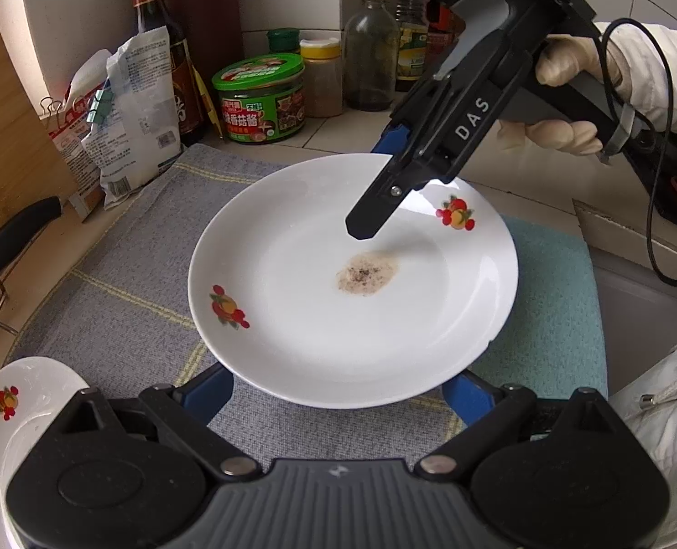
Q: Need to know how much deeper point x=269, y=126 is than point x=303, y=438. Answer in centimeters. Digits only.
A: 16.7
Q: Estimate the camera's range to point x=258, y=126. Answer in centimeters. Digits only.
A: 33.1
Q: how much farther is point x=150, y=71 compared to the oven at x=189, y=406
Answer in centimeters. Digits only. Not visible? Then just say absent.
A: absent
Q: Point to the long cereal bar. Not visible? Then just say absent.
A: absent
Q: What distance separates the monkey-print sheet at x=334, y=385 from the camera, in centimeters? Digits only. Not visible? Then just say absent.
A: absent
Q: Point to the grey cloth. Not visible? Then just say absent.
A: x=127, y=289
Q: Find a green-lidded jar and give the pixel. Not visible? Then just say absent.
A: x=262, y=100
Q: Point x=361, y=186 closer than the white bag at x=137, y=116? Yes or no? Not visible? Then just say absent.
A: Yes.
Q: Can the camera see the white plate right now? Yes or no?
A: Yes.
